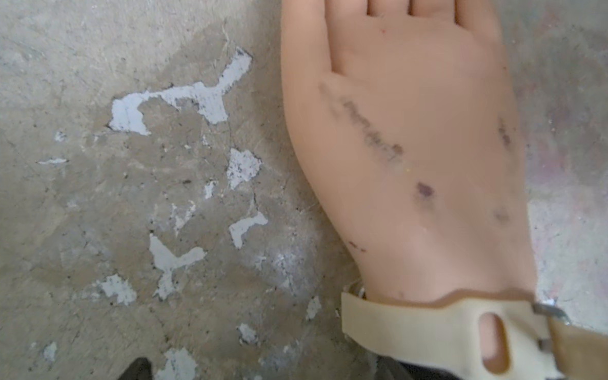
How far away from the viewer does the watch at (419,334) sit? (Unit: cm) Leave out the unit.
10.0
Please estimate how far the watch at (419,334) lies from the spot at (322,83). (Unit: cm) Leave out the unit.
7.4
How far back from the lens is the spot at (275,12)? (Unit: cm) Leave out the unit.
15.1
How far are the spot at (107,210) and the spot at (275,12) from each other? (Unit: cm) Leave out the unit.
10.5
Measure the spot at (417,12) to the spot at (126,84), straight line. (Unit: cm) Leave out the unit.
12.0
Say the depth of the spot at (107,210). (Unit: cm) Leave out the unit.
12.4
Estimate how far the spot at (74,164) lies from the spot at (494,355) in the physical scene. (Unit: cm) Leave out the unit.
14.8
